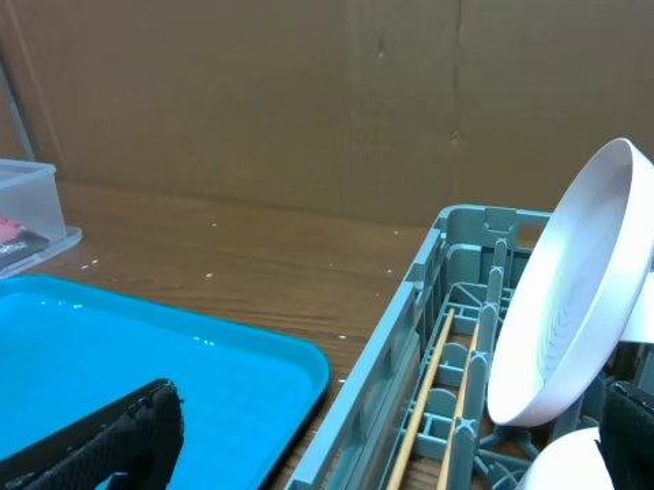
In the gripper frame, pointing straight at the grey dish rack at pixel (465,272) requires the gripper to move down.
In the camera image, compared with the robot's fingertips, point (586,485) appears lower.
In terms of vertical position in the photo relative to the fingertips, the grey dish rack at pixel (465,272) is further up.
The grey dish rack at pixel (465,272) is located 37.1 cm from the end effector's fingertips.
